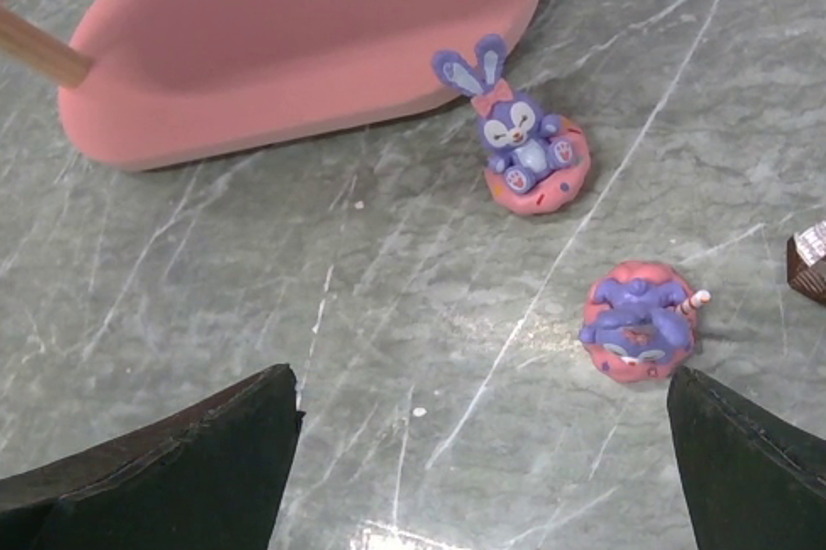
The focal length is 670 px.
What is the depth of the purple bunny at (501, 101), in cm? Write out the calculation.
Actual size ≈ 7.4 cm
Edges: (475, 56), (544, 176)
Size in pixels = sqrt((544 - 475)^2 + (176 - 56)^2) = 138 px
Distance = focal length * actual size / size in pixels = 670 * 7.4 / 138 = 35.9 cm
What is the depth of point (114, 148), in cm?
48.9
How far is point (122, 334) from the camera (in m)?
0.481
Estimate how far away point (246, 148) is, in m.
0.464
